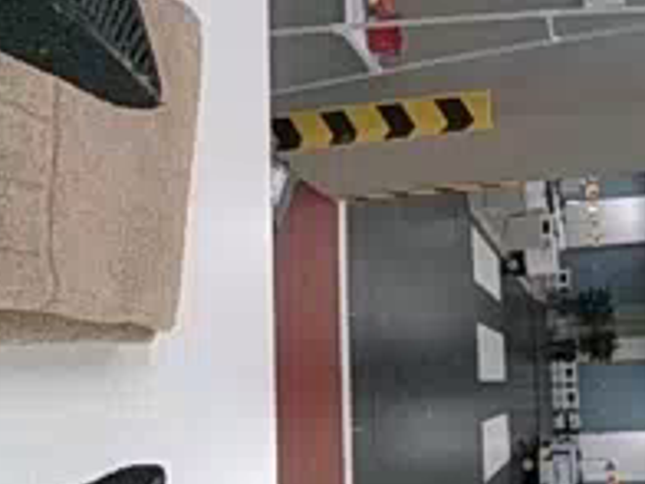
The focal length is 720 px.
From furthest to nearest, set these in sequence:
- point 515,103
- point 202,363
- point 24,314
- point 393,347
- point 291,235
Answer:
1. point 393,347
2. point 291,235
3. point 515,103
4. point 202,363
5. point 24,314

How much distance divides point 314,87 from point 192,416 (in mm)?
1988

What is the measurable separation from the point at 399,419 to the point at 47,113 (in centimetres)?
379.4

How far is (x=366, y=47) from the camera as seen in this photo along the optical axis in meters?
2.102

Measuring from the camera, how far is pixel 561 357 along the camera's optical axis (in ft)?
35.013

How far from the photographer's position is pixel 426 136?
2.335 m

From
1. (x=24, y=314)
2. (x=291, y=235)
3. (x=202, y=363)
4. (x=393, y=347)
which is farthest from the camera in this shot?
(x=393, y=347)

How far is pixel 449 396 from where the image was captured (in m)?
5.129

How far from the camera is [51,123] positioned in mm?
321

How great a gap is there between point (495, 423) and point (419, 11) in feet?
18.253

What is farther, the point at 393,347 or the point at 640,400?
the point at 640,400

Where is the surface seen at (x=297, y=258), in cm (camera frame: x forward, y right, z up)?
(283.7, -8.4, -6.7)

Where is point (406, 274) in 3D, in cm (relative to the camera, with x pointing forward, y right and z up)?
(430.7, 51.7, -20.1)

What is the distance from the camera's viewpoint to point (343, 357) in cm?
319.4

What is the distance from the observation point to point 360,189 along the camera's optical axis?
9.562 feet

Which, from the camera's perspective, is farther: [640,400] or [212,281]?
[640,400]

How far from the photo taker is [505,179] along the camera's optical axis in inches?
109.70

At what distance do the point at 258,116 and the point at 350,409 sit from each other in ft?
8.902

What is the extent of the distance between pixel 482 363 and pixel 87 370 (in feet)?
21.426

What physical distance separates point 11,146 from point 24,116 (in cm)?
1.6

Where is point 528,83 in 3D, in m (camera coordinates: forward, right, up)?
(2.123, 0.624, 0.480)

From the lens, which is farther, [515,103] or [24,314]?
[515,103]

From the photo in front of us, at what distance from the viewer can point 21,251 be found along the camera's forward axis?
0.294 m
